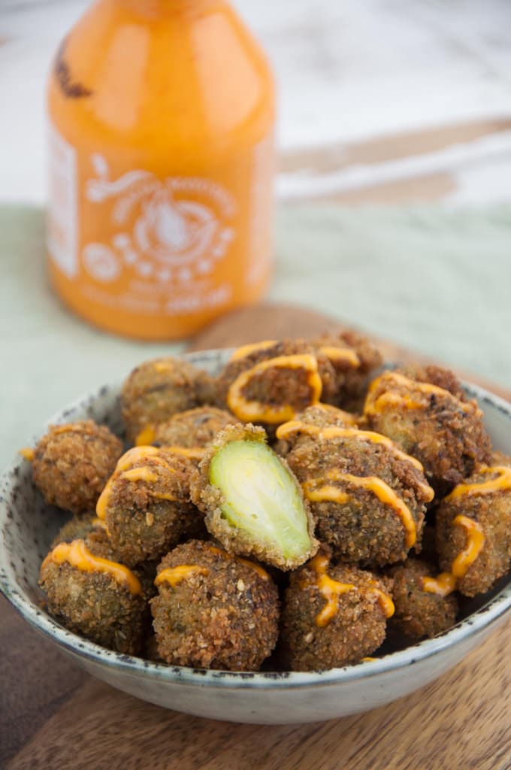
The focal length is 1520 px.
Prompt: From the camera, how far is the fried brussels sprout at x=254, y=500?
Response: 36.9 cm

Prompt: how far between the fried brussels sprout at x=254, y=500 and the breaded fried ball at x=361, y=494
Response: 2.8 cm

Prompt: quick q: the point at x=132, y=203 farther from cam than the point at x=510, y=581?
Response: yes

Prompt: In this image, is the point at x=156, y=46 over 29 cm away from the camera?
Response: yes

